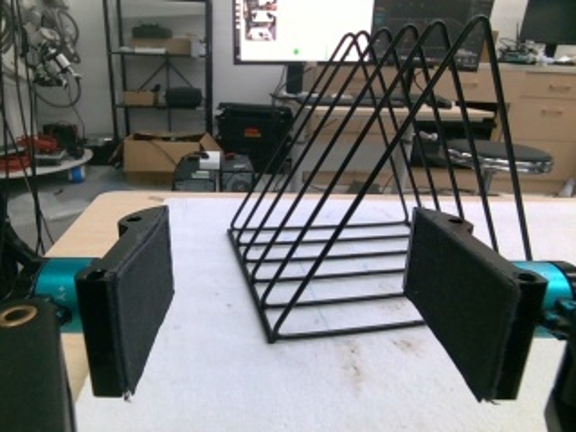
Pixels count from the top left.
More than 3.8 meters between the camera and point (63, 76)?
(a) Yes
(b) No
(b) No
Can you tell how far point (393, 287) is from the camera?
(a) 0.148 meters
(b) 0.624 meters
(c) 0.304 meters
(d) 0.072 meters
(c) 0.304 meters
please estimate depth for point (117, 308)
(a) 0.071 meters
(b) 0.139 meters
(a) 0.071 meters
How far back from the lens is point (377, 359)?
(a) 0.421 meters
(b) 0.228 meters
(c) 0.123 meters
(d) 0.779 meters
(b) 0.228 meters
